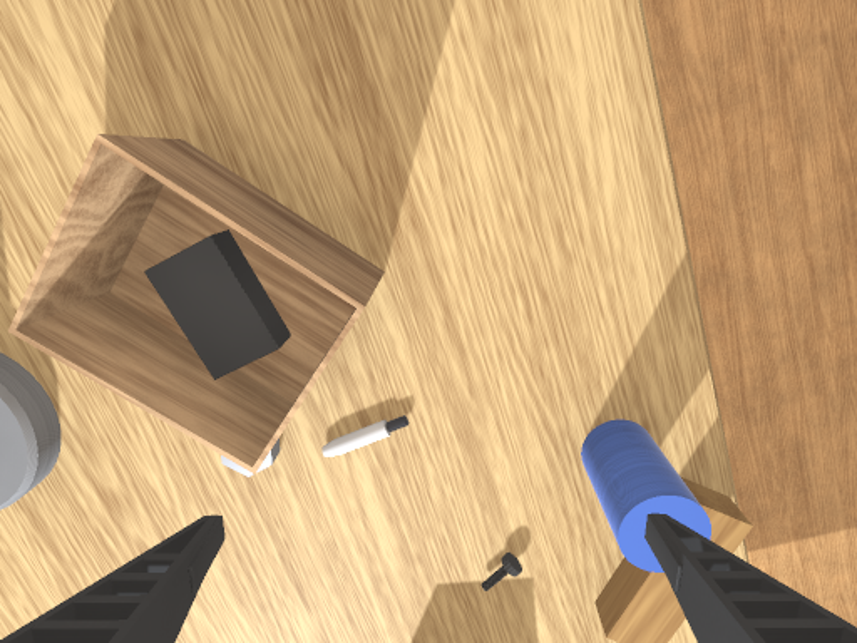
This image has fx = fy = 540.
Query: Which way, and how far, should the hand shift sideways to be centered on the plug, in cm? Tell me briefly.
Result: 3.4 cm to the left, roughly.
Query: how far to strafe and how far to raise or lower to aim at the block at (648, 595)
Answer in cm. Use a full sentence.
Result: Move the gripper 10.9 cm to the right and 12.1 cm down.
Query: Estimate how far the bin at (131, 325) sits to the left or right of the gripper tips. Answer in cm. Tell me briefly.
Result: It comes to 13.8 cm to the left.
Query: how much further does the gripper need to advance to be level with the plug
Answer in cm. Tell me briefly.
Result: The plug: 12.7 cm.
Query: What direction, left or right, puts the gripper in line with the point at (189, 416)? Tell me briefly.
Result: The answer is left.
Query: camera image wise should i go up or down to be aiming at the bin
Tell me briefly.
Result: Move the hand up.
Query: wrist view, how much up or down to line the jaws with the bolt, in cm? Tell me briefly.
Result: Roughly 11.7 cm down.
